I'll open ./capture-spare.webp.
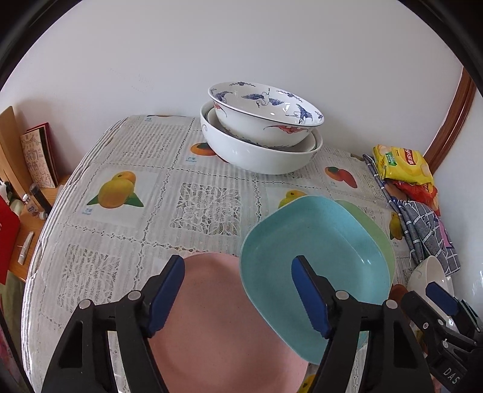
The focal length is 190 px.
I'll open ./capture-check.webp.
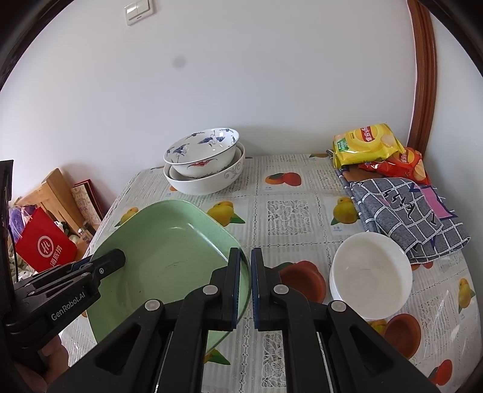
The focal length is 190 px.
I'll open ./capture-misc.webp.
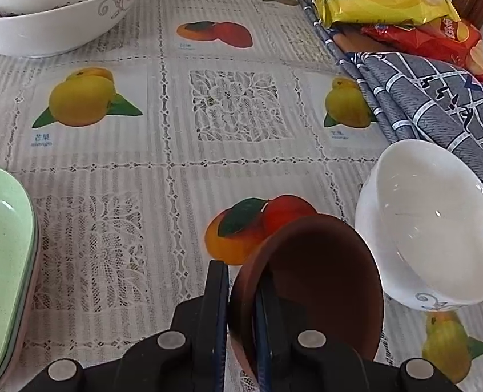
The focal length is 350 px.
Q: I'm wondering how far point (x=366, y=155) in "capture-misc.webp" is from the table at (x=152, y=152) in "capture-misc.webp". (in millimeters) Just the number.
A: 183
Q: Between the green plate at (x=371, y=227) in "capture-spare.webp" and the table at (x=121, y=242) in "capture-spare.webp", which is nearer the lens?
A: table
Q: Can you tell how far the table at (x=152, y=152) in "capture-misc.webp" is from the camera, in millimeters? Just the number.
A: 250
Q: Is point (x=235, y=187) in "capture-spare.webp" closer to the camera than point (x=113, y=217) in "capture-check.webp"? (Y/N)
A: Y
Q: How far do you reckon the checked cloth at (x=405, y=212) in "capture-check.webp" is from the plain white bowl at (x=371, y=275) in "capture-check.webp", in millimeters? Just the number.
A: 153
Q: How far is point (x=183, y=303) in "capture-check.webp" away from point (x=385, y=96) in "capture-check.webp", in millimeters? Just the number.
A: 648
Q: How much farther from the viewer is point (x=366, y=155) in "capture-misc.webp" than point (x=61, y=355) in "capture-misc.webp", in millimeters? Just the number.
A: 136
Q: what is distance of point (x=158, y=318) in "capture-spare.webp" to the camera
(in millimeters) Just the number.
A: 66
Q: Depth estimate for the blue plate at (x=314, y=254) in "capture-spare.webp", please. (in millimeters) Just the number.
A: 173
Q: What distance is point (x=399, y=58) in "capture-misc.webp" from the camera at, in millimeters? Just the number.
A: 331
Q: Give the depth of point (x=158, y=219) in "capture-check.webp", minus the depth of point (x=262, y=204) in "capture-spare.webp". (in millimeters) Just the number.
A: -75
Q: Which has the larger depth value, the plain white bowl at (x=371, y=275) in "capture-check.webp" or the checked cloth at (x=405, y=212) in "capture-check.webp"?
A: checked cloth
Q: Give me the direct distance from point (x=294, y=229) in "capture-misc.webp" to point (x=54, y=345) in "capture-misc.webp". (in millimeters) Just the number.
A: 150
